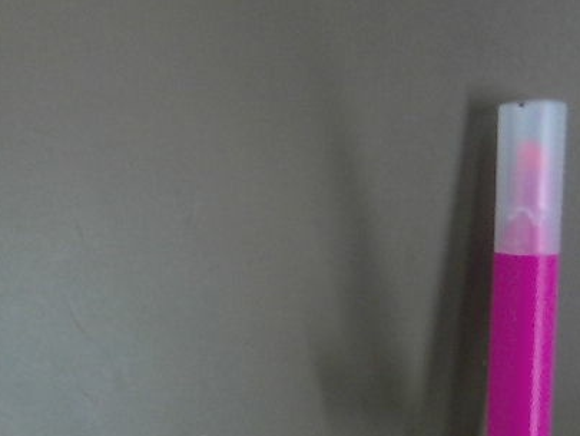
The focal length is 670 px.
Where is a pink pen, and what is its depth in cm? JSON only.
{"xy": [532, 126], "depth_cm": 15.5}
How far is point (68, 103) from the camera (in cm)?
16.5
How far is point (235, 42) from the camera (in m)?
0.161
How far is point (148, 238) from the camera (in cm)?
17.4
